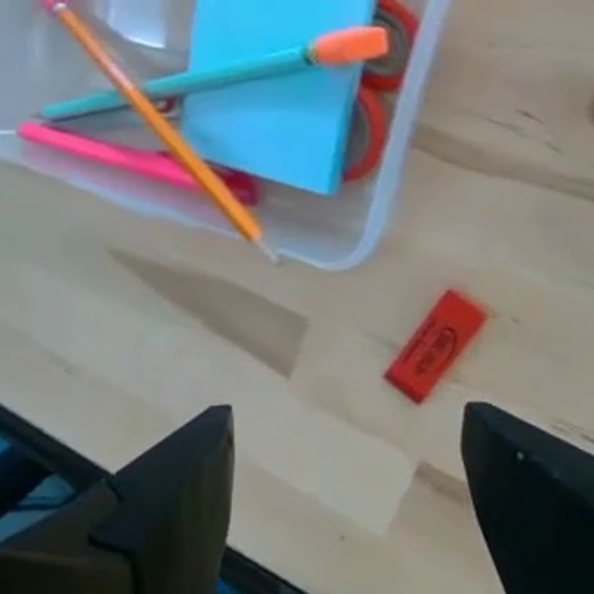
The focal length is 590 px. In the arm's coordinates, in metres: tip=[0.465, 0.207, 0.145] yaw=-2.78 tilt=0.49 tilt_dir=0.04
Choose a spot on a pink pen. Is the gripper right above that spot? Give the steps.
Pink pen: at (151, 163)
Where the gripper would land: (491, 309)
Gap right in the picture ≈ -0.151 m
Gap up in the picture ≈ 0.059 m
Picture right, in the arm's axes = (cos(yaw), sin(yaw)) = (cos(-2.78), sin(-2.78)) = (-0.935, -0.354)
Picture up, in the arm's axes = (-sin(yaw), cos(yaw)) = (0.354, -0.935)
Move = gap right · picture right + gap up · picture up = -0.151 · (-0.935, -0.354) + 0.059 · (0.354, -0.935) = (0.162, -0.002) m
Goal = tip + move = (0.465, 0.207) + (0.162, -0.002) = (0.627, 0.205) m
Distance to move = √(0.162² + (-0.002)²) = 0.162 m
Lined up (within 0.02 m)? 0.162 ≥ 0.02, so no
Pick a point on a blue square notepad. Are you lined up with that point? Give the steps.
Blue square notepad: at (267, 125)
Where the gripper would land: (491, 309)
Gap right in the picture ≈ -0.085 m
Gap up in the picture ≈ 0.070 m
Picture right, in the arm's axes = (cos(yaw), sin(yaw)) = (cos(-2.78), sin(-2.78)) = (-0.935, -0.354)
Picture up, in the arm's axes = (-sin(yaw), cos(yaw)) = (0.354, -0.935)
Move = gap right · picture right + gap up · picture up = -0.085 · (-0.935, -0.354) + 0.070 · (0.354, -0.935) = (0.104, -0.035) m
Goal = tip + move = (0.465, 0.207) + (0.104, -0.035) = (0.569, 0.172) m
Distance to move = √(0.104² + (-0.035)²) = 0.110 m
Lined up (within 0.02 m)? 0.110 ≥ 0.02, so no
